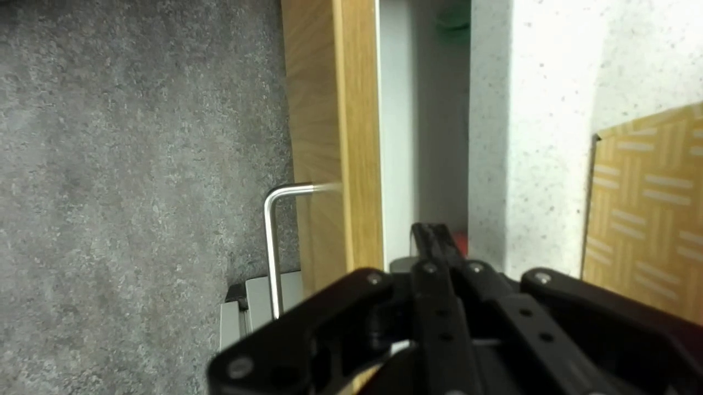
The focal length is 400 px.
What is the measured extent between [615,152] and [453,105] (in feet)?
0.529

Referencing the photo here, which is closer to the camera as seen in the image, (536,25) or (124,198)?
(536,25)

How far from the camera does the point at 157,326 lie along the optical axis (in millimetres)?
1002

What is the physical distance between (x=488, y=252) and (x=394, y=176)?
0.502 feet

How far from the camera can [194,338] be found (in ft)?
3.385

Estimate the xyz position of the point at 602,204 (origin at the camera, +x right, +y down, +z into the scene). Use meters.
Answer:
(0.101, 0.003, 0.163)

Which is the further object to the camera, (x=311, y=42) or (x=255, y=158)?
(x=255, y=158)

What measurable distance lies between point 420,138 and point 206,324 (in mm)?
909

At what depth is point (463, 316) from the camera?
3.81 inches

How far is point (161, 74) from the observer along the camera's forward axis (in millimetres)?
912

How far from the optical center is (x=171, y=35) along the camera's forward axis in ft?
2.964

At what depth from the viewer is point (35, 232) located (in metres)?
0.895

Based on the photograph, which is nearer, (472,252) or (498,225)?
(498,225)

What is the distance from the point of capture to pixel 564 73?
0.527 feet

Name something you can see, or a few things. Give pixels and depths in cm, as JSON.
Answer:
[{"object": "counter", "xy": [494, 142], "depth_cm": 17.1}]

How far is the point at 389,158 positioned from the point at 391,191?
2.6cm

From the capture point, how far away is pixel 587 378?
0.243 ft

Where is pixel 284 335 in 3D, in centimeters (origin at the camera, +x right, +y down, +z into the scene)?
(-1.6, 3.3, 9.6)
